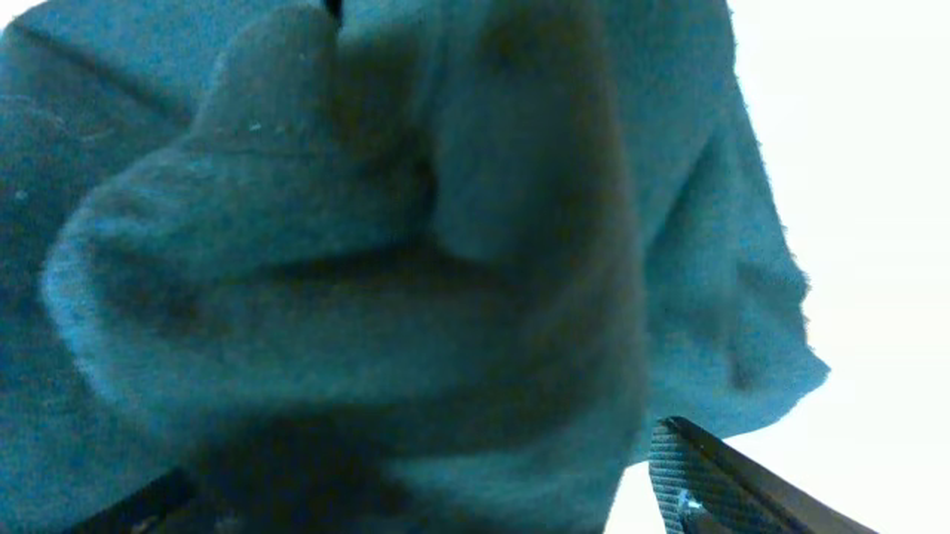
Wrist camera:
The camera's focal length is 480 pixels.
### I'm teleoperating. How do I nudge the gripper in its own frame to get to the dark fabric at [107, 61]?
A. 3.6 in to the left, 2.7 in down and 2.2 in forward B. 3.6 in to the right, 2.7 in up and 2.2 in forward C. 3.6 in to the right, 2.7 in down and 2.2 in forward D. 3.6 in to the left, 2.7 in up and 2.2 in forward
D.

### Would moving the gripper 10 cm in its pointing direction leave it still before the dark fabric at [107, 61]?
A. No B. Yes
A.

